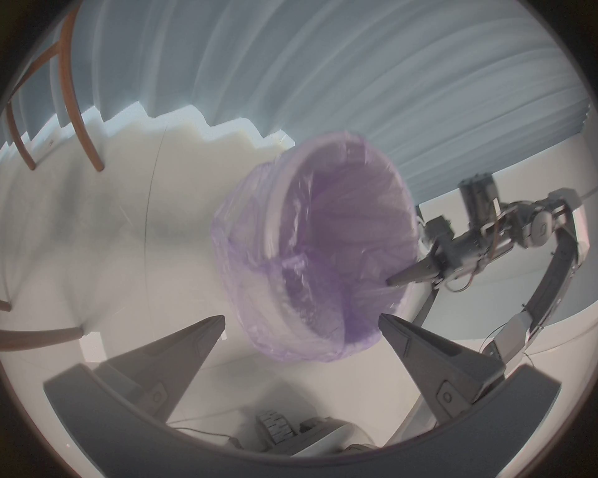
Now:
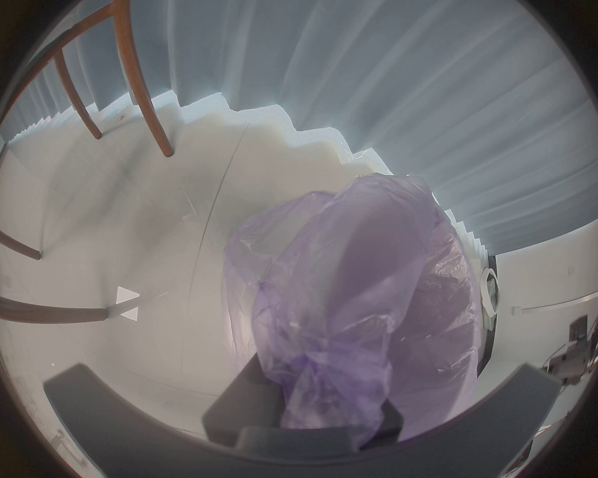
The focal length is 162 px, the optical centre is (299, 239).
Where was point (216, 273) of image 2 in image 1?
[164, 262]
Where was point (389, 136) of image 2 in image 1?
[294, 117]
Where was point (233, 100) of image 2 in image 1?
[151, 107]
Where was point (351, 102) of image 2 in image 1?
[256, 93]
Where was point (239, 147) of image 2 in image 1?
[161, 150]
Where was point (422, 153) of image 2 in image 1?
[324, 128]
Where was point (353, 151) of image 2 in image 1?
[264, 136]
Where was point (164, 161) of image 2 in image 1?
[97, 176]
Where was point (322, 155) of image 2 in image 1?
[236, 143]
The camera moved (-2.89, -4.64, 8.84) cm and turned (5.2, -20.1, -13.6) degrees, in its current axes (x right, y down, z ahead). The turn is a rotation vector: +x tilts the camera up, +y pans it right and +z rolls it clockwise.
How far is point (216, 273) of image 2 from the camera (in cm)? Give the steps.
Match in image 1: (164, 262)
Lens distortion: too large to triangulate
Depth by eye ≈ 31.1 cm
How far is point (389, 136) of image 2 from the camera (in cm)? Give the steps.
Match in image 1: (294, 117)
Lens distortion: too large to triangulate
Depth by eye ≈ 46.2 cm
